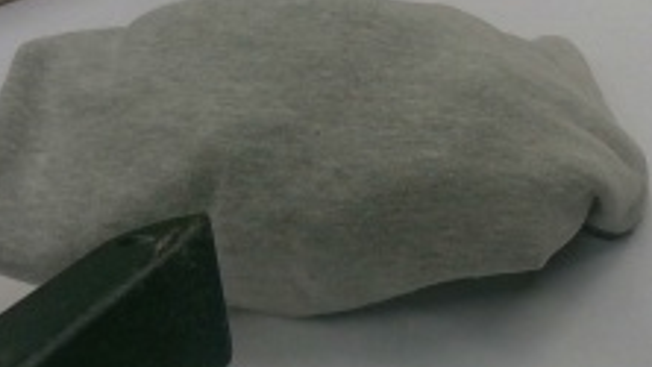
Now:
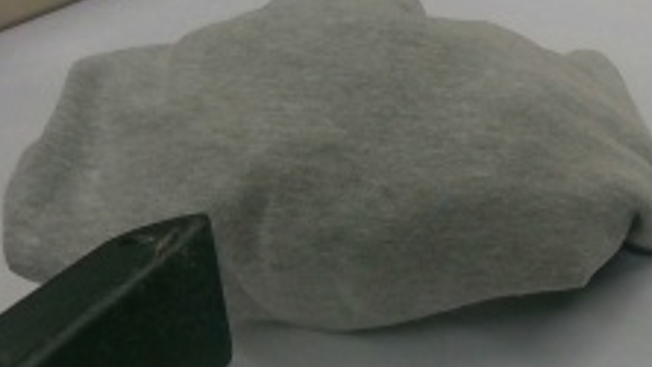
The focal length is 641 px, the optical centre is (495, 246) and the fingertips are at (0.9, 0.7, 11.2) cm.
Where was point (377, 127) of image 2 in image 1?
[329, 108]
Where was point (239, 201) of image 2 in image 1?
[188, 183]
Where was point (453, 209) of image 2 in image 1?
[406, 191]
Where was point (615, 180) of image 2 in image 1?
[572, 162]
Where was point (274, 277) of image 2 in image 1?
[227, 260]
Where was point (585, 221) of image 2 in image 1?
[541, 203]
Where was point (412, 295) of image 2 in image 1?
[368, 277]
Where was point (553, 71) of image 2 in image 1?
[511, 55]
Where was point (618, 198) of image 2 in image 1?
[574, 180]
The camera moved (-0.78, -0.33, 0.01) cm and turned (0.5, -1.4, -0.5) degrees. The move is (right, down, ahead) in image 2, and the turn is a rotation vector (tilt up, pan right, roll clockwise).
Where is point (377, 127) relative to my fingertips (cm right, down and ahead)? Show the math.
Same point in image 1: (329, 108)
Lens distortion: small
Corrected for the turn = (329, 108) rotated by (-0.5, 1.4, 0.5) degrees = (347, 113)
Disparity in x = 347 - 377 = -30 px
Pixels from centre = 347 - 495 = -148 px
Depth = (focal length * move right - pixels from centre * move ahead) / disparity = (641 * (-0.78) - (-148) * 0.01) / (-30) = (-499.98 - (-1.48)) / (-30) = -498.5 / (-30) = 16.6 cm
Right of the camera = (x - centre x) * depth / focal length = (377 - 495) * 16.6 / 641 = -3.1 cm
Down from the camera = (y - centre y) * depth / focal length = (127 - 246) * 16.6 / 641 = -3.1 cm
Offset = (right, down, depth) - fingertips = (-3.1, -3.1, 16.6) - (0.9, 0.7, 11.2) = (-4.0, -3.8, 5.4) cm
Would closing now pinch that exact spot? no
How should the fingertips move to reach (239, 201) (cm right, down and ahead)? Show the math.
Same point in image 1: (188, 183)
Lens distortion: small
Corrected for the turn = (188, 183) rotated by (-0.5, 1.4, 0.5) degrees = (208, 187)
Disparity in x = 208 - 239 = -31 px
Pixels from centre = 208 - 495 = -287 px
Depth = (focal length * move right - pixels from centre * move ahead) / disparity = (641 * (-0.78) - (-287) * 0.01) / (-31) = (-499.98 - (-2.87)) / (-31) = -497.11 / (-31) = 16.0 cm
Right of the camera = (x - centre x) * depth / focal length = (239 - 495) * 16.0 / 641 = -6.4 cm
Down from the camera = (y - centre y) * depth / focal length = (201 - 246) * 16.0 / 641 = -1.1 cm
Offset = (right, down, depth) - fingertips = (-6.4, -1.1, 16.0) - (0.9, 0.7, 11.2) = (-7.3, -1.8, 4.8) cm
Would closing now pinch that exact spot? no
